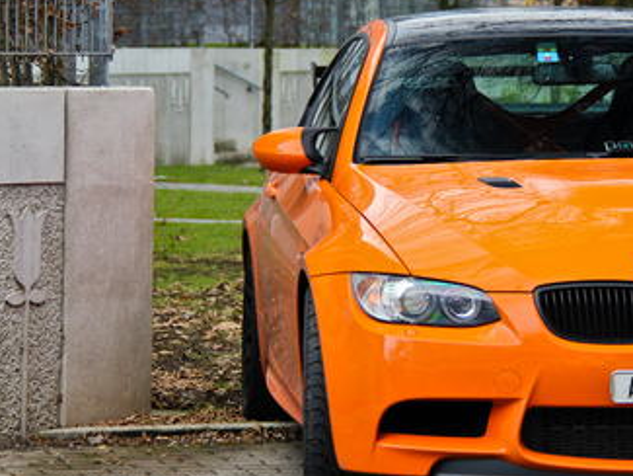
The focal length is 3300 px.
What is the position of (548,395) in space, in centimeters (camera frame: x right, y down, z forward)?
(64, 43, 910)

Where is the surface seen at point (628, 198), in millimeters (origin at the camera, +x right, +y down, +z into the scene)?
(956, -122, 10105)

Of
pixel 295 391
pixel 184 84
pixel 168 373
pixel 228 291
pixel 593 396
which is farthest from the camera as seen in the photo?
pixel 184 84

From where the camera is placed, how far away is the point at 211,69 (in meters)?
56.0

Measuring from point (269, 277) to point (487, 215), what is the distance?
270cm

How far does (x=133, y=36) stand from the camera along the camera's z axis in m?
57.8

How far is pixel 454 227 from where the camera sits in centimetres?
974

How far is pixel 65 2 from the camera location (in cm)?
1428

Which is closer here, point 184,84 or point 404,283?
point 404,283

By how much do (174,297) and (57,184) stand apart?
27.7 feet

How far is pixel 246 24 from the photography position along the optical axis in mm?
60999

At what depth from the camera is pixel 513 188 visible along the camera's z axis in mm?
10361

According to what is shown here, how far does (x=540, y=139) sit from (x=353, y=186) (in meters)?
1.07

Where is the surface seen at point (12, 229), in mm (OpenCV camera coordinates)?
(-1179, -34, 12864)

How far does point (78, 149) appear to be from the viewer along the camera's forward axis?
13.2 meters

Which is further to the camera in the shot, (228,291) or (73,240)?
(228,291)

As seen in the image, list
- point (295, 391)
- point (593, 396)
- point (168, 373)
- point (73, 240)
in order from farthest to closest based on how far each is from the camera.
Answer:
1. point (168, 373)
2. point (73, 240)
3. point (295, 391)
4. point (593, 396)

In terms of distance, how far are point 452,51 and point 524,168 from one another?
1.36m

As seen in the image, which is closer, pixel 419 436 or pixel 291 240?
pixel 419 436

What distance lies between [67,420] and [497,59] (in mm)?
2479

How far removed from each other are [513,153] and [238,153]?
4547 centimetres

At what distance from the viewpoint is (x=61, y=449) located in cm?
1273

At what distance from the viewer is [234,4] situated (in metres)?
60.6
